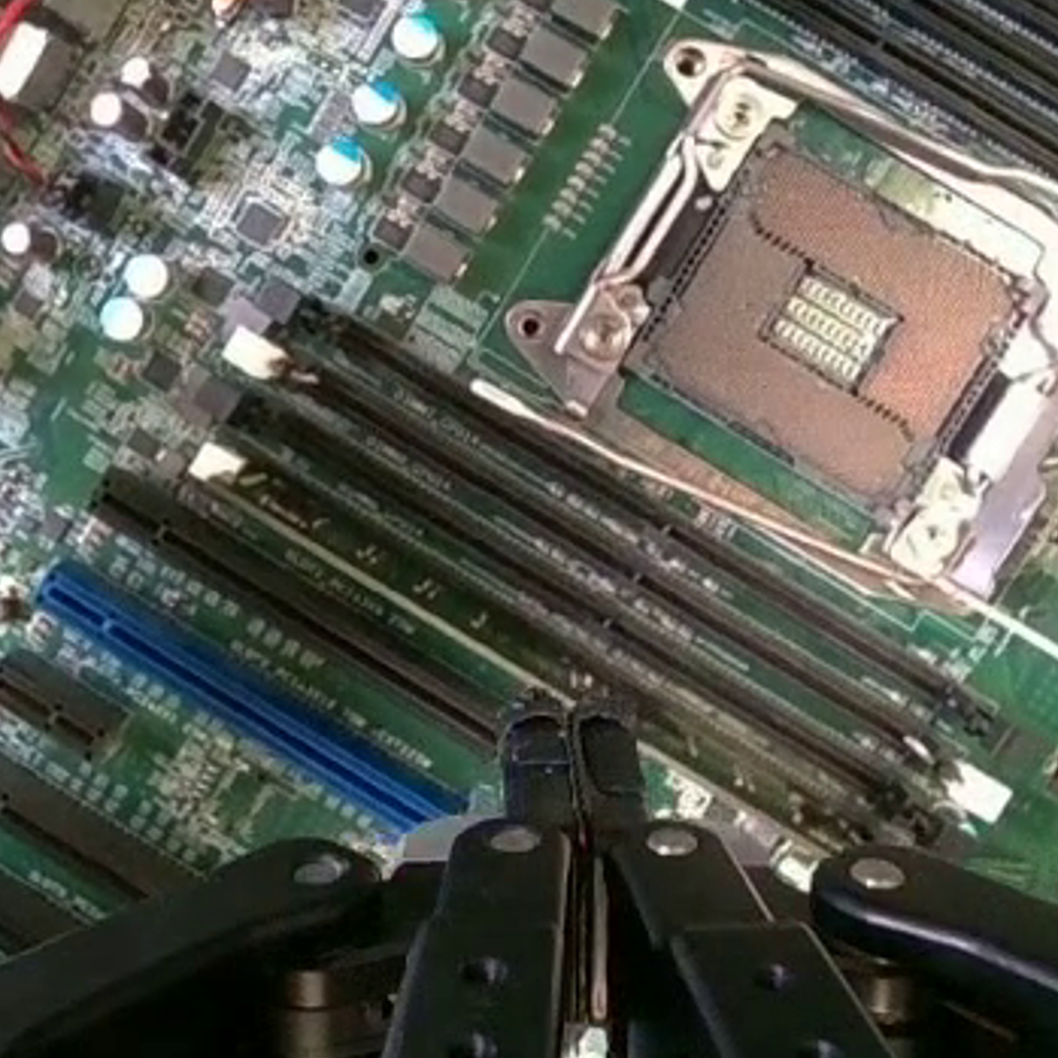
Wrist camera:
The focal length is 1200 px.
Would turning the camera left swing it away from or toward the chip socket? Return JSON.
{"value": "away from"}

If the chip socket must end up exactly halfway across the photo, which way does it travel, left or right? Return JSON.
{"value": "left"}

